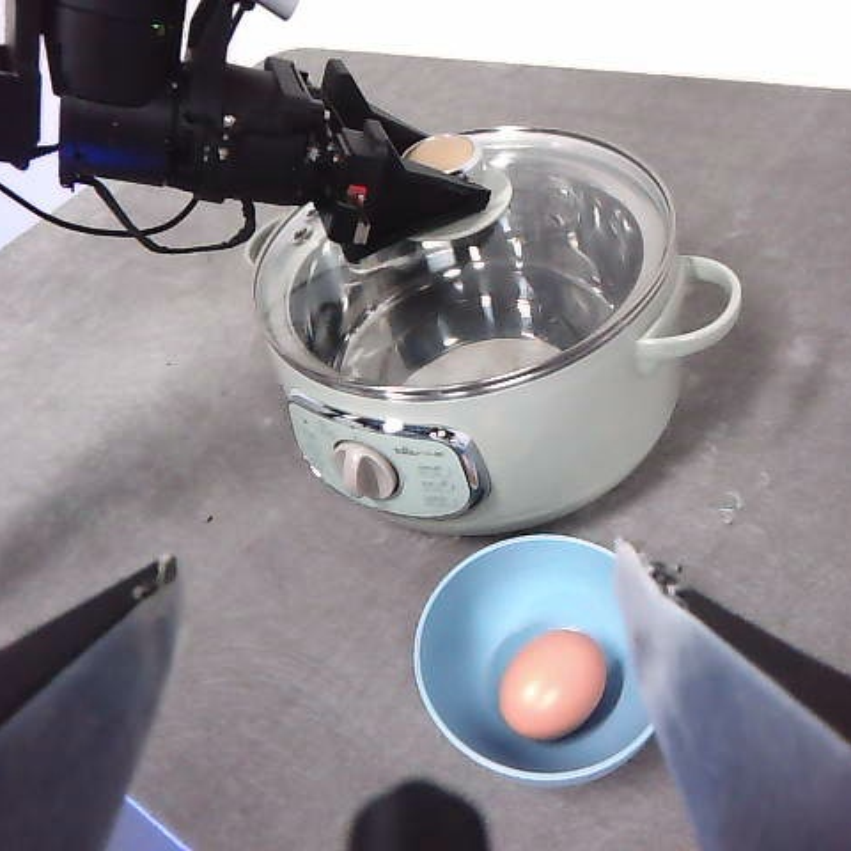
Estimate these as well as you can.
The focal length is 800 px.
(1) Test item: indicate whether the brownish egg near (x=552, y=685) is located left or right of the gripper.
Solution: Right
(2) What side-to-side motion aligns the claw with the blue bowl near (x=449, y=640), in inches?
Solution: Right: 0.9 in
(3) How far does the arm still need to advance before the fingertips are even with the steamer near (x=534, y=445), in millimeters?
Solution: 252 mm
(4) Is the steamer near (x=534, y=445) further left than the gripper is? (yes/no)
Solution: No
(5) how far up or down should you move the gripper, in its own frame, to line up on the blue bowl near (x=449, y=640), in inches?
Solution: Down: 6.8 in
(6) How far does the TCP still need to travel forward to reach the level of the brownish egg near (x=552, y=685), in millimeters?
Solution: 187 mm
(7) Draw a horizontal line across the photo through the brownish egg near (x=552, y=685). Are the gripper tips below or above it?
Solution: Above
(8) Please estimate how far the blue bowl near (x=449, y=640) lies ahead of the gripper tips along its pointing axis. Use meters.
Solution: 0.217 m
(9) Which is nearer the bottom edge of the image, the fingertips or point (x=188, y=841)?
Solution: Point (x=188, y=841)
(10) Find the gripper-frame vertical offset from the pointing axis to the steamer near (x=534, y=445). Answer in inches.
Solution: Down: 3.3 in
